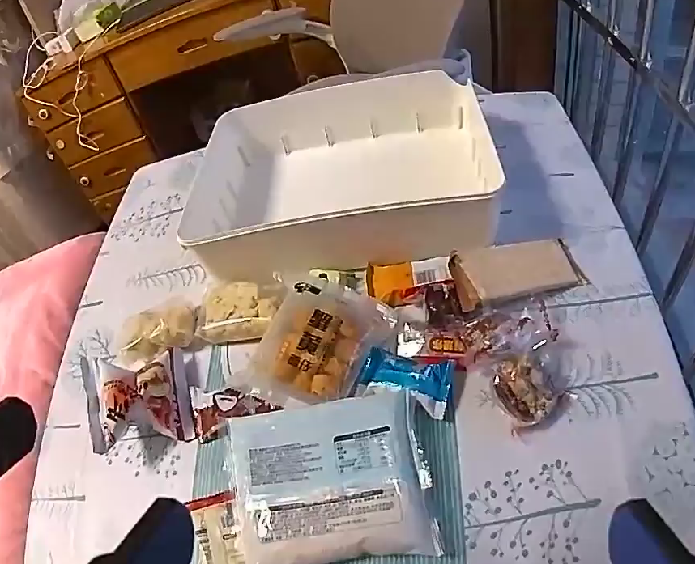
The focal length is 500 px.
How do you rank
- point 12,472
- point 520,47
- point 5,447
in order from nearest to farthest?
point 5,447 < point 12,472 < point 520,47

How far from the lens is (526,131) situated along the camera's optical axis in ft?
1.98

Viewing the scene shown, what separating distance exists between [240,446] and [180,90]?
1.56 m

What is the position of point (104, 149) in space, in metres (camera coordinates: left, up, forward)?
(0.762, 0.435, 1.402)

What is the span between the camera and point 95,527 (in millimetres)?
397

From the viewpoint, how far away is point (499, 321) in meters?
0.41

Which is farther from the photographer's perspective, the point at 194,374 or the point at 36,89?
the point at 36,89

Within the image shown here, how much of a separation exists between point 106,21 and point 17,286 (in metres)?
0.86

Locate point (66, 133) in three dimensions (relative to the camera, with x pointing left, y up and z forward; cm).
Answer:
(87.0, 48.5, 133.2)

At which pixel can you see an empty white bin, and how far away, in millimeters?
[346, 174], 616 millimeters

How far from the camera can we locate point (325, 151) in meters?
0.66

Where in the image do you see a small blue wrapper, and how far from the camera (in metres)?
[407,378], 0.401 metres

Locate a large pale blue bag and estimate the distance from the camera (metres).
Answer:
[330,484], 0.344 metres

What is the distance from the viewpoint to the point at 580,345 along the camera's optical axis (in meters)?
0.41

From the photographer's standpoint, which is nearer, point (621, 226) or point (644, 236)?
point (621, 226)

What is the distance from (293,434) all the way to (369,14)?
2.981 ft

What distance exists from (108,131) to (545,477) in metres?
1.48

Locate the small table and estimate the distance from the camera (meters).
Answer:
[560, 448], 0.353 meters

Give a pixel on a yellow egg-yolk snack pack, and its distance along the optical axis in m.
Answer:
(314,346), 0.410 m

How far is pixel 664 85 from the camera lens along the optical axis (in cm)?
53.5

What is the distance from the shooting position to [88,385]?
42.0 centimetres

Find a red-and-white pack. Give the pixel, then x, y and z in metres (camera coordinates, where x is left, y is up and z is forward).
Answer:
(135, 404), at (0.190, -0.101, 0.406)

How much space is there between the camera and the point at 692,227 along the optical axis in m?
0.58
